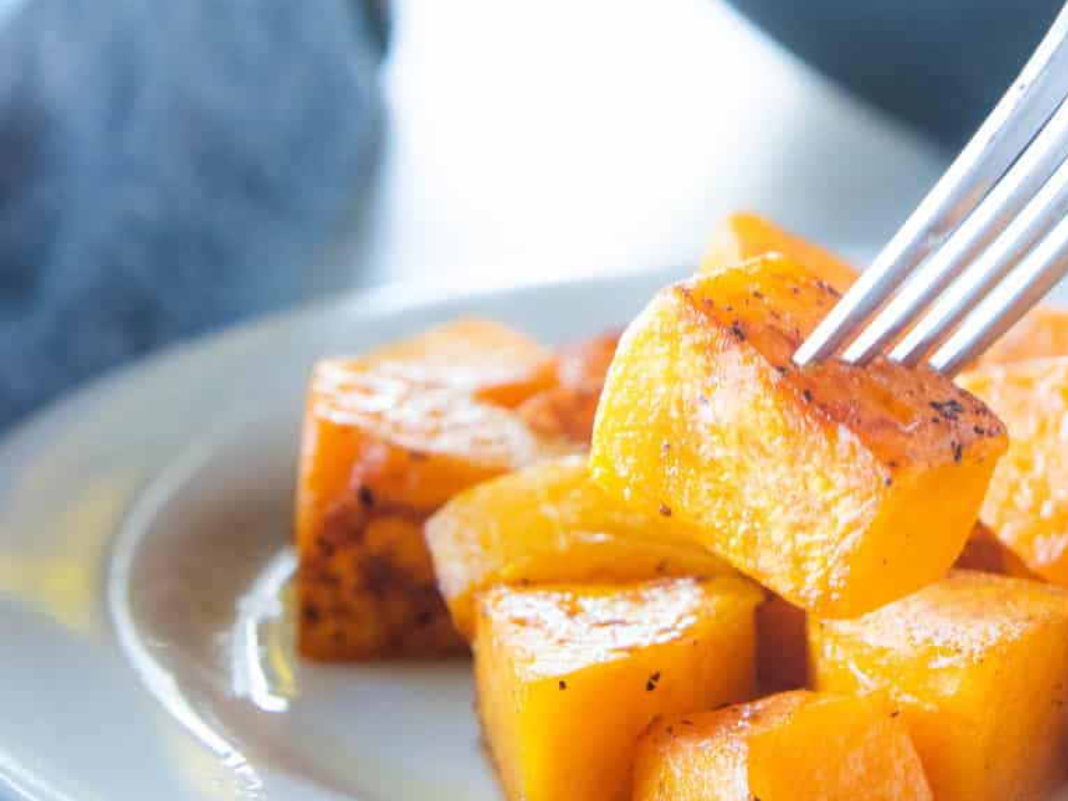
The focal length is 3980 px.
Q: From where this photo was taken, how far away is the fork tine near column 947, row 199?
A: 40.0 centimetres
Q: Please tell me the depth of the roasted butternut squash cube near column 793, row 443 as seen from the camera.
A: 37.2 centimetres
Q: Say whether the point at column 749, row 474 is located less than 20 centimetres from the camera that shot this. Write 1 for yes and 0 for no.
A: 0
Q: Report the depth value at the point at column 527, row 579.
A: 39.8 centimetres
